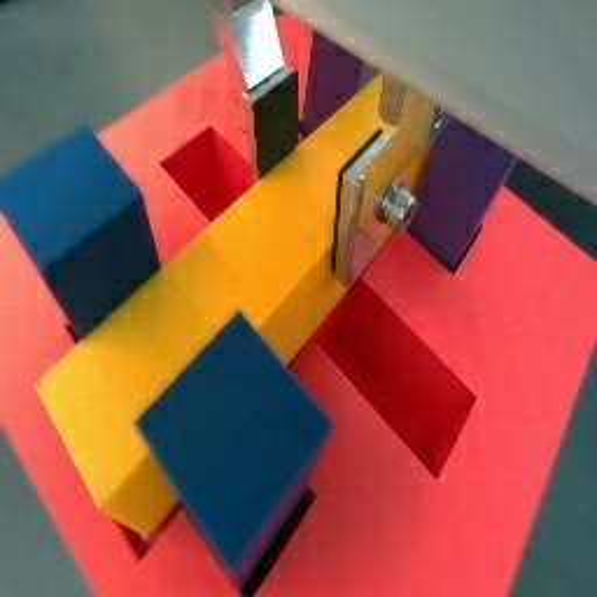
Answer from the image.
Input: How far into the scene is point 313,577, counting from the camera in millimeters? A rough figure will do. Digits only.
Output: 117
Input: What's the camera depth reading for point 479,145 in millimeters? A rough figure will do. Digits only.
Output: 139
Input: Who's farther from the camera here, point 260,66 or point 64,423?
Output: point 260,66
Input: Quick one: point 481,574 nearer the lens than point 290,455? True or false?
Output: false
